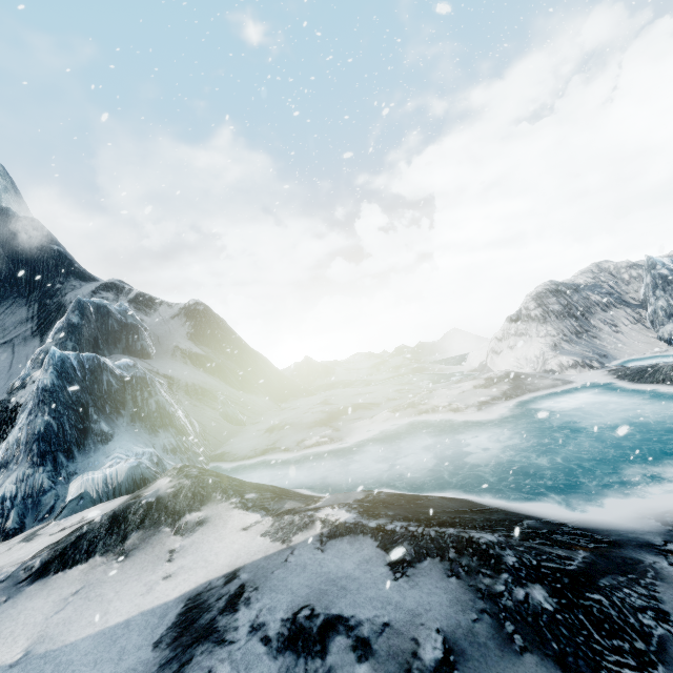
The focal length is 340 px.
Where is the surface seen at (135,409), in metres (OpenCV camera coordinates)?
(-8.66, 3.14, 14.47)

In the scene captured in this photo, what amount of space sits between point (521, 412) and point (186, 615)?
11525mm

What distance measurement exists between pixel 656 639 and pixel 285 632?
10.9 ft

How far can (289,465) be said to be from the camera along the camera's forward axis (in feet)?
39.2

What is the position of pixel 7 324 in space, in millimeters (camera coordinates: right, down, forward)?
(-25238, -929, 25844)

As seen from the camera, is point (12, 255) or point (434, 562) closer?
point (434, 562)

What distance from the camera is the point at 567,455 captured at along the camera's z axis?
8141 millimetres

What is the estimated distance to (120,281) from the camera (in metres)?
32.7

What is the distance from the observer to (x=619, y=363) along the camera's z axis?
16609 mm

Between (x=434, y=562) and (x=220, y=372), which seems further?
(x=220, y=372)

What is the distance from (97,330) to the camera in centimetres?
2112

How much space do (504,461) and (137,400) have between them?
1448 cm

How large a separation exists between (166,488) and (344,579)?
5.58m

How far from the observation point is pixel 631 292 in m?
22.6

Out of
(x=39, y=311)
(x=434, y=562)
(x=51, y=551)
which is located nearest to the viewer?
(x=434, y=562)

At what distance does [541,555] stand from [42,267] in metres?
41.8

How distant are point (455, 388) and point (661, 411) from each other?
25.5ft

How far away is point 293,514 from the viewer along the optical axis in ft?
18.6

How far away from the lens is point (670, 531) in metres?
4.44

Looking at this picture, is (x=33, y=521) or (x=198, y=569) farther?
(x=33, y=521)

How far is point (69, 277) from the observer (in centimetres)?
3122

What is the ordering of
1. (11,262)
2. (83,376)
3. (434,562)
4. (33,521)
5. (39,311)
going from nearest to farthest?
(434,562) < (33,521) < (83,376) < (39,311) < (11,262)

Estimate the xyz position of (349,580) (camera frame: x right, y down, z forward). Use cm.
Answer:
(15, 279, 385)
